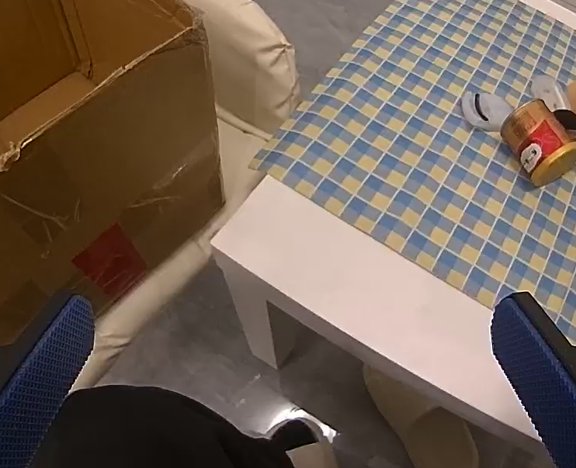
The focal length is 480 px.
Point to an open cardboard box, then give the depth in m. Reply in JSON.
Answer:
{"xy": [8, 130], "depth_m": 0.463}

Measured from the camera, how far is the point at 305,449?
2.146ft

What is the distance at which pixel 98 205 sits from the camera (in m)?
0.29

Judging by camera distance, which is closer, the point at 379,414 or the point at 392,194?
the point at 392,194

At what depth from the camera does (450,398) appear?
33.1 cm

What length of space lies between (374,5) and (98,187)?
1.15 metres

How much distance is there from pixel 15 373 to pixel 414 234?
343mm

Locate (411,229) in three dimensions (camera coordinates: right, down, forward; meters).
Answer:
(0.101, -0.002, 0.384)

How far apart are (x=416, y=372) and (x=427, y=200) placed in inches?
5.77

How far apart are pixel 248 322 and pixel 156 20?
37.1cm

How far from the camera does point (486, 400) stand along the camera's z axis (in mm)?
323

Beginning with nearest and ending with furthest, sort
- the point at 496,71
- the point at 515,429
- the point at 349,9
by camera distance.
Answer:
the point at 515,429, the point at 496,71, the point at 349,9

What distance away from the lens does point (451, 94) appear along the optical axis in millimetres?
450

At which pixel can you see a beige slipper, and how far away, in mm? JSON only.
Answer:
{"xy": [439, 443], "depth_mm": 683}

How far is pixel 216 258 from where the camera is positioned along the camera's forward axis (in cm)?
39.9

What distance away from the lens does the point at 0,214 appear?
0.722ft

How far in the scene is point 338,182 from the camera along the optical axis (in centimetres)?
40.4

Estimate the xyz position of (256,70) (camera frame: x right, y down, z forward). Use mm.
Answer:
(-30, -152, 426)

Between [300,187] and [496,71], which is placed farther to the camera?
[496,71]
